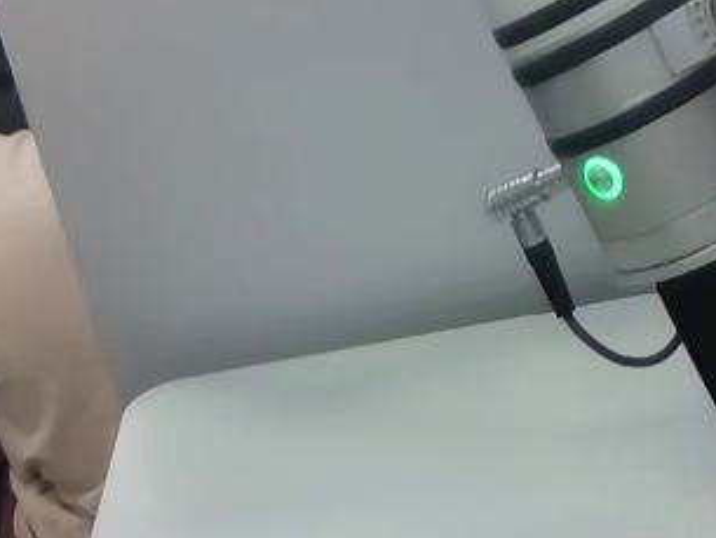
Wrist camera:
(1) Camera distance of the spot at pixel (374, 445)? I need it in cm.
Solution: about 63.1cm
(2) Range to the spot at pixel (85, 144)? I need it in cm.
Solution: about 70.3cm
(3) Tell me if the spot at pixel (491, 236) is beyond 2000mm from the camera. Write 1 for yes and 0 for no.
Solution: 0
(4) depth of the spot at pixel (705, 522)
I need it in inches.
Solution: about 20.9in
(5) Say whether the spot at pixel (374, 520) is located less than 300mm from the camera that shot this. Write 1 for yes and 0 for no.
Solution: 0
